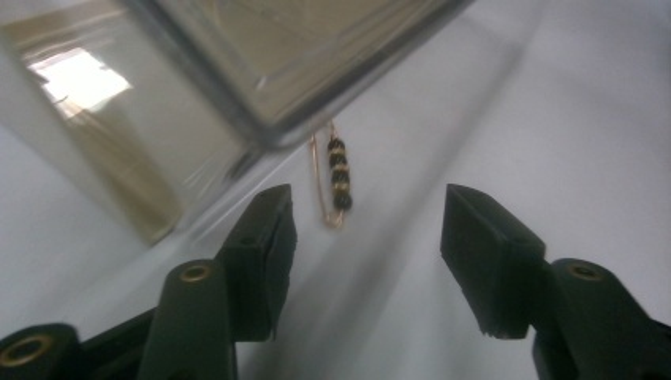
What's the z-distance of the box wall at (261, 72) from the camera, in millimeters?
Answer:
174 mm.
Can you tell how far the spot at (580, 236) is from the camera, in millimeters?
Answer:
149 mm.
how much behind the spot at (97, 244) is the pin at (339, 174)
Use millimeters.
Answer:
28 mm.
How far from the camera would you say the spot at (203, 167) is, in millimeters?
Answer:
134 mm.
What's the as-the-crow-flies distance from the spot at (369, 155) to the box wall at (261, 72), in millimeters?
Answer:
71 mm.
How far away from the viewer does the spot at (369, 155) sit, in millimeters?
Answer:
156 mm.
